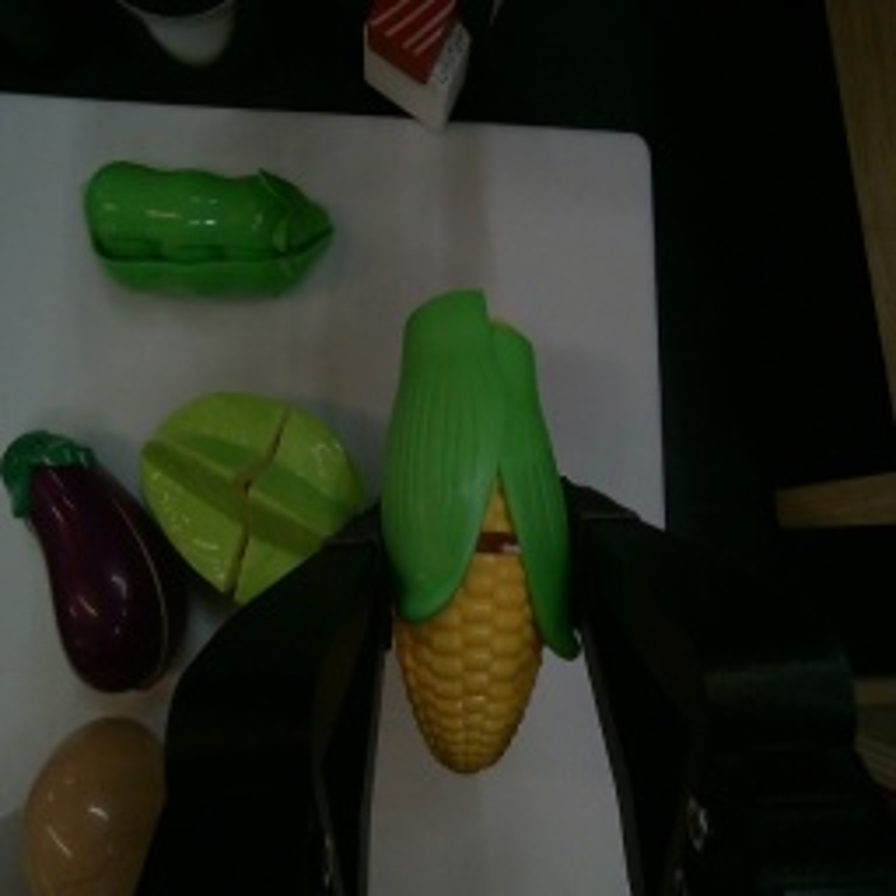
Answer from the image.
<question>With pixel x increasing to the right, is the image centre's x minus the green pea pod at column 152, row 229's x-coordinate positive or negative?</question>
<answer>Positive</answer>
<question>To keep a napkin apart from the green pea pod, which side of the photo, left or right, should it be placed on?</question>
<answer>Right</answer>
